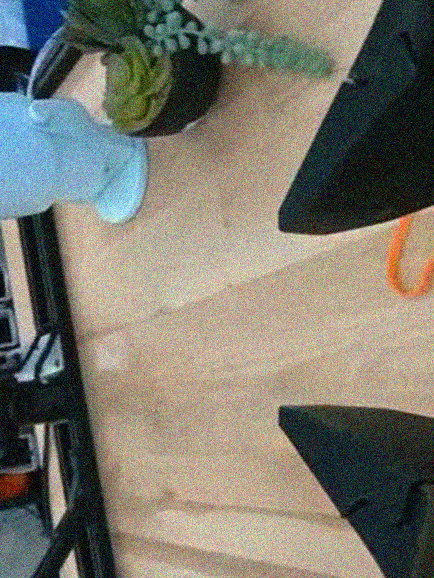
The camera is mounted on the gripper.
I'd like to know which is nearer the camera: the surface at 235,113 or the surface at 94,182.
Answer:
The surface at 235,113.
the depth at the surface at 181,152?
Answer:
50.8 cm.
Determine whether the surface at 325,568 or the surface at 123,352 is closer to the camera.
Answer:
The surface at 325,568.
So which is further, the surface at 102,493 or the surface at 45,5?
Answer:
The surface at 45,5.
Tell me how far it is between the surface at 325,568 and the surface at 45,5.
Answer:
247.4 cm.
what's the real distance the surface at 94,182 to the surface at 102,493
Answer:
37.1 cm.
